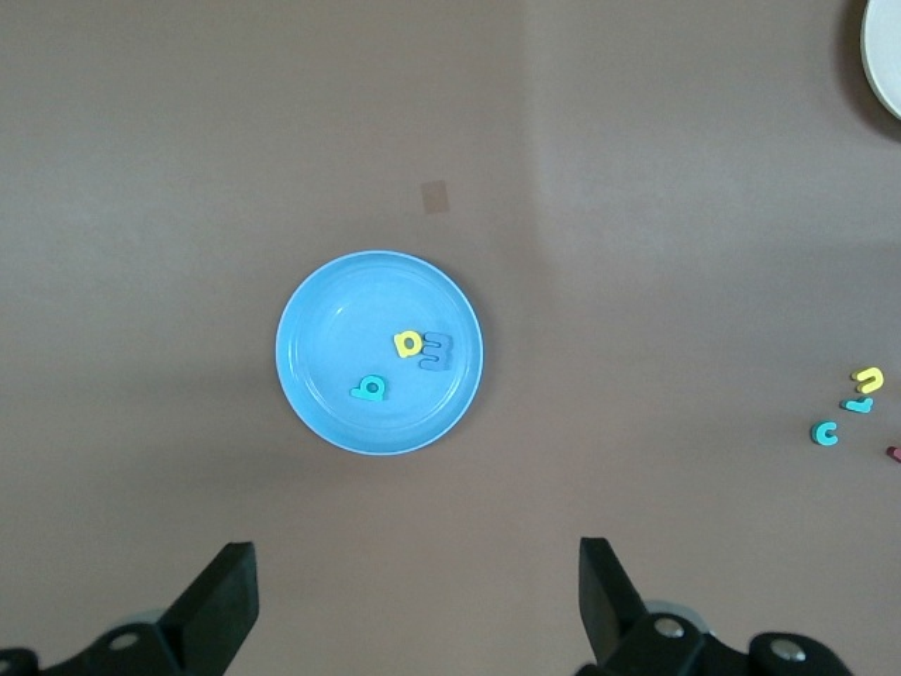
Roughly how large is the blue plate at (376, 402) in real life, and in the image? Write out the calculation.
Real size: about 19.8 cm
Opposite edges: (276, 352), (482, 352)
Apparent size = 482 - 276 = 206 px
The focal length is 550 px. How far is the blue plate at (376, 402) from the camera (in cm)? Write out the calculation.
Distance = focal length * real size / apparent size = 550 * 19.8 / 206 = 52.9 cm
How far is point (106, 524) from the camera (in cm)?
57.0
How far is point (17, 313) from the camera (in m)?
0.542
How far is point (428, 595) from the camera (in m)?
0.580
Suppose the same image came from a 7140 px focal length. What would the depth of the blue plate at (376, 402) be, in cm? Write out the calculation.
Distance = focal length * real size / apparent size = 7140 * 19.8 / 206 = 686.3 cm
